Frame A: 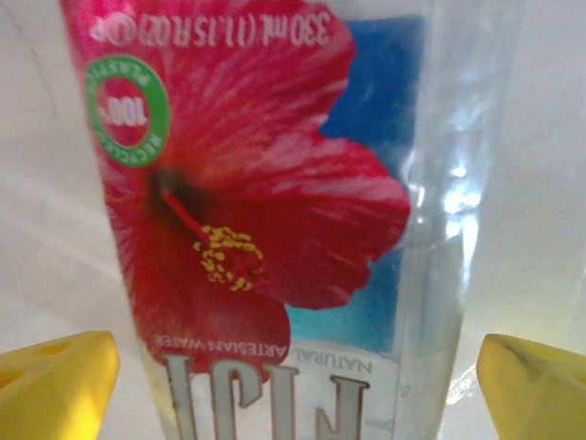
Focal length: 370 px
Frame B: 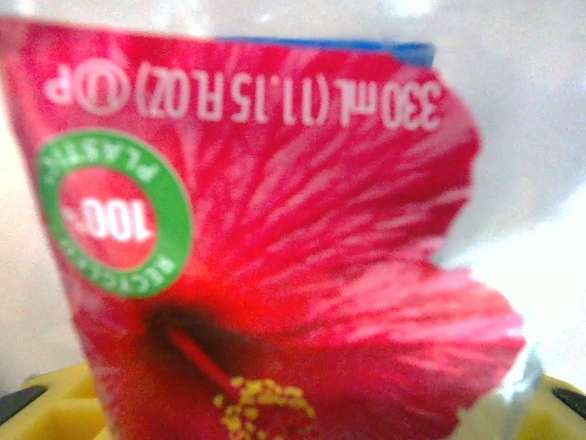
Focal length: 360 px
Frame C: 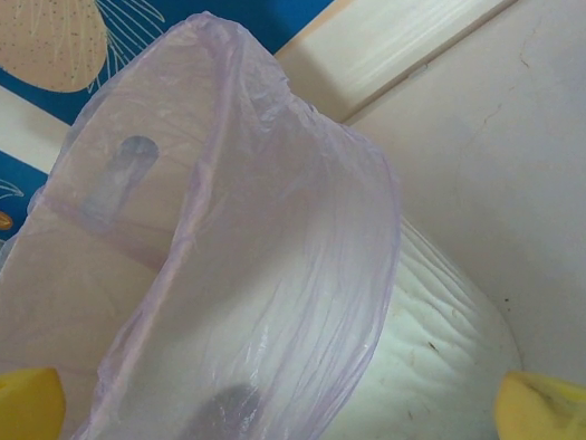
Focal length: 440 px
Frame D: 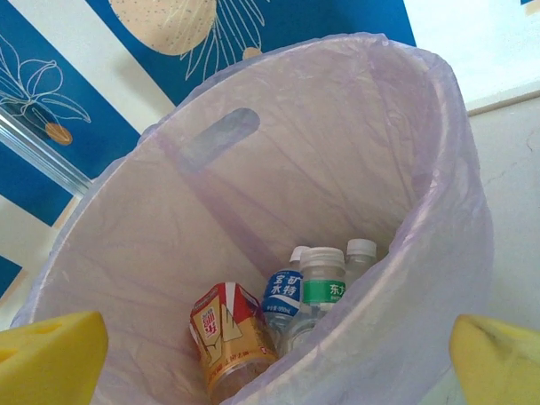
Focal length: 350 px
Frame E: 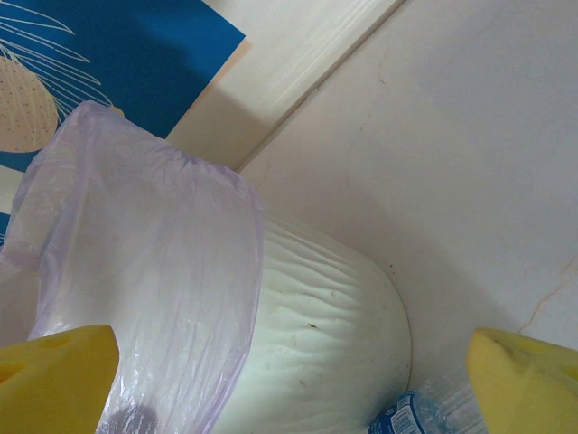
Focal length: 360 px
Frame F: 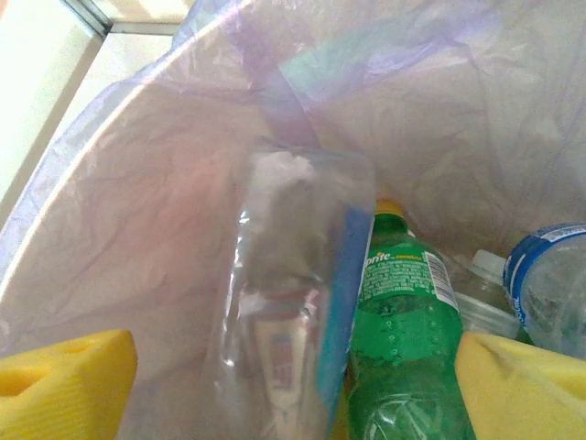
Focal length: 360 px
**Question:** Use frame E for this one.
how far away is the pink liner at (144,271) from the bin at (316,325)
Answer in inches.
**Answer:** 4.9 in

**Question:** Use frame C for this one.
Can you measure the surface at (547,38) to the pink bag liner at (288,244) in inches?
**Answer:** 17.1 in

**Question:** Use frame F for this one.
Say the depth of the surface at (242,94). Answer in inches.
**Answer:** 5.1 in

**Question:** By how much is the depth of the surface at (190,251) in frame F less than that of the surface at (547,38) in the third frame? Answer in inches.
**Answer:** 10.9 in

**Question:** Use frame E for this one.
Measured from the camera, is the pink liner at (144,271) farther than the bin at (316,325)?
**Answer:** nope

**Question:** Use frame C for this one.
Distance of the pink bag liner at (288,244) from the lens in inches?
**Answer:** 5.3 in

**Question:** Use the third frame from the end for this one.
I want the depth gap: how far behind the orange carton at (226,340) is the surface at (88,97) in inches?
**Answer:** 16.5 in

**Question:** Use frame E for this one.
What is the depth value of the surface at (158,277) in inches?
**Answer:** 5.7 in

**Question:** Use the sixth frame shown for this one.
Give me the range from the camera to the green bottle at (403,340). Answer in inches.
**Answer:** 6.2 in

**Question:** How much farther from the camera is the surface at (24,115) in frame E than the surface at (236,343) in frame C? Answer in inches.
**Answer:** 15.7 in

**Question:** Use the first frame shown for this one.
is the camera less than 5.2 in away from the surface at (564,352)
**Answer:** yep

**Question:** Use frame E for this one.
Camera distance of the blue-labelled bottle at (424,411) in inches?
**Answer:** 9.8 in

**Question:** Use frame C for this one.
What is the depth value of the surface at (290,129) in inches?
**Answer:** 5.9 in

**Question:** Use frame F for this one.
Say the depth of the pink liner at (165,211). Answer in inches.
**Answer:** 5.6 in

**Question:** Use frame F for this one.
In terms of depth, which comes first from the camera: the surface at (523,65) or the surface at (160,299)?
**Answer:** the surface at (523,65)

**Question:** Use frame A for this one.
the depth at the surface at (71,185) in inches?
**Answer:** 5.0 in

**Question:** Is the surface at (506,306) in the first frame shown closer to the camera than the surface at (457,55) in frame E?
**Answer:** yep

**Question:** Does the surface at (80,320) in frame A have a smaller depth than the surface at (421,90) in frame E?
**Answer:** yep

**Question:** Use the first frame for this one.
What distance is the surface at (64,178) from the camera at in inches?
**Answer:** 5.0 in

